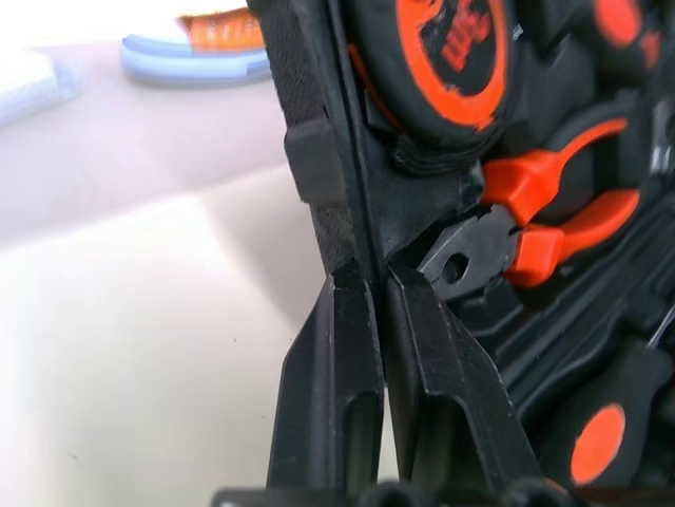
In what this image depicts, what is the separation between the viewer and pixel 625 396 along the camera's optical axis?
0.406ft

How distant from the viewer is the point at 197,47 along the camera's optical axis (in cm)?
35.1

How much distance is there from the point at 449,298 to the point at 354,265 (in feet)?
0.111

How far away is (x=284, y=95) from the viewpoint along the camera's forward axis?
9.0 cm

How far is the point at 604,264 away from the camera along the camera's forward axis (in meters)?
0.147

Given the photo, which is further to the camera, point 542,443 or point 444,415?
point 542,443

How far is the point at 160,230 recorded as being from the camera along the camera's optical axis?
0.683 feet

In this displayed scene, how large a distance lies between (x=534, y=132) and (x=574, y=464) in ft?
0.309

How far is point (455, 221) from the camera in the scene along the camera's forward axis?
0.374 feet

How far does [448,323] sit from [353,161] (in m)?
0.037

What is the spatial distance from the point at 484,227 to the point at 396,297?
1.91 inches

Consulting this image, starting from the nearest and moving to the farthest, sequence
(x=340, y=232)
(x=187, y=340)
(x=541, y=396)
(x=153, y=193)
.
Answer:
1. (x=340, y=232)
2. (x=541, y=396)
3. (x=187, y=340)
4. (x=153, y=193)

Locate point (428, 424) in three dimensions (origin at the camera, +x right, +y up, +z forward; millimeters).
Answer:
(14, -25, 63)

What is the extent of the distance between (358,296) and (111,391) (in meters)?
0.104

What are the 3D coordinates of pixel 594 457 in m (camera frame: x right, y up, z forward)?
(0.071, -0.056, 0.114)

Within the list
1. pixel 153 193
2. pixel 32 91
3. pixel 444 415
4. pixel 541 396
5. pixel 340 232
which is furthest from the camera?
pixel 32 91

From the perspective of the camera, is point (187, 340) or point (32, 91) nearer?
point (187, 340)

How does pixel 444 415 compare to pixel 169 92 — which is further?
pixel 169 92

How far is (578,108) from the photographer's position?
13.4 centimetres

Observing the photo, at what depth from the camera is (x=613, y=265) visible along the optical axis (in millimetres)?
148

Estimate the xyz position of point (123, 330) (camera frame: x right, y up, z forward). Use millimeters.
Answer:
(-81, -28, 158)

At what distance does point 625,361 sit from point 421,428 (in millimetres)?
102

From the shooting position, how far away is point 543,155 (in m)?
0.126
